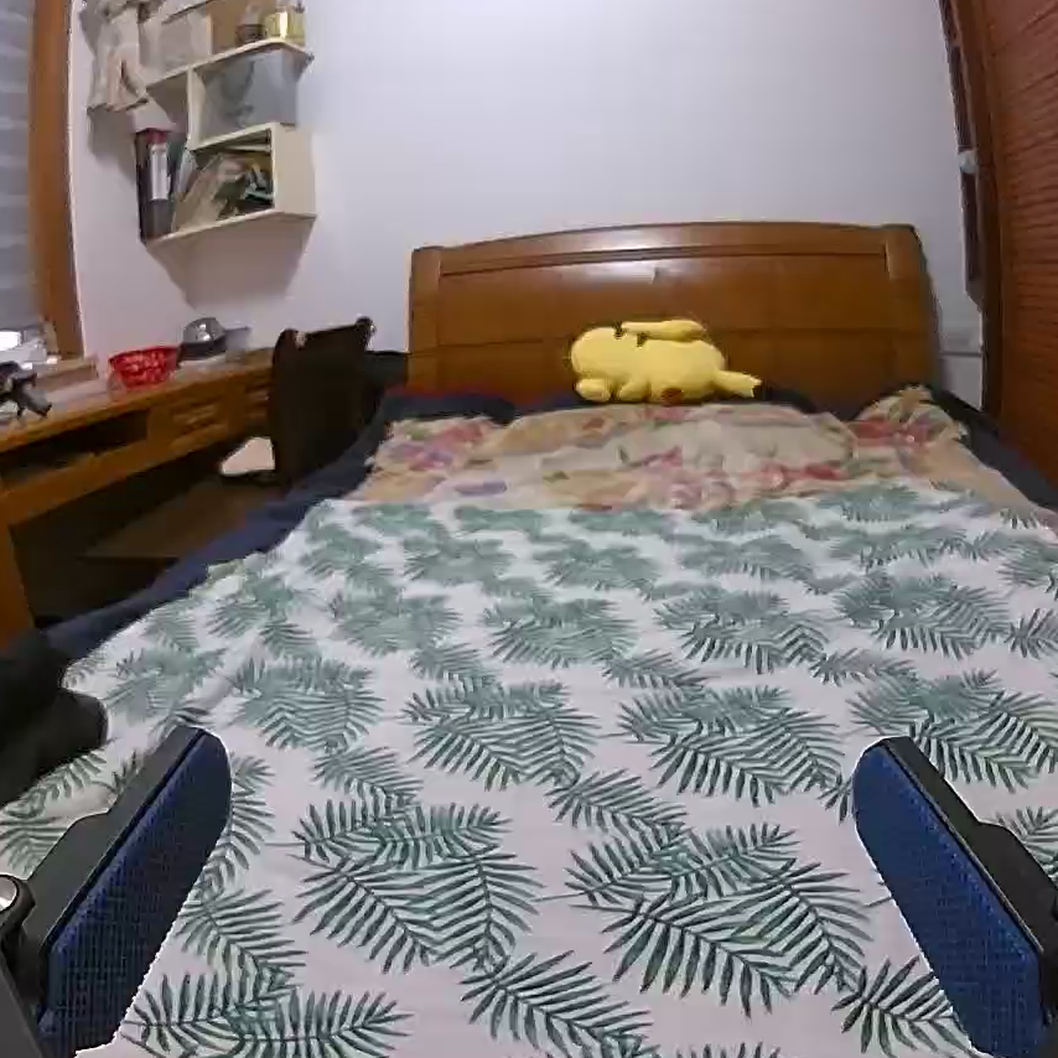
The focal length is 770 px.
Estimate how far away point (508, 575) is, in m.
1.021
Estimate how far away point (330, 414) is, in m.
1.741
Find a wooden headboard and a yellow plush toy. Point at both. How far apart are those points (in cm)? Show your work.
Wooden headboard: pixel (826, 309), depth ≈ 189.8 cm
Yellow plush toy: pixel (669, 358), depth ≈ 184.3 cm
Gap across the image ≈ 48.1 cm
Depth gap = 189.8 - 184.3 = 5.5 cm
Total distance = sqrt(gap across the image^2 + depth gap^2) = sqrt(48.1^2 + 5.5^2) = 48.4 cm
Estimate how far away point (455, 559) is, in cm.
109.5
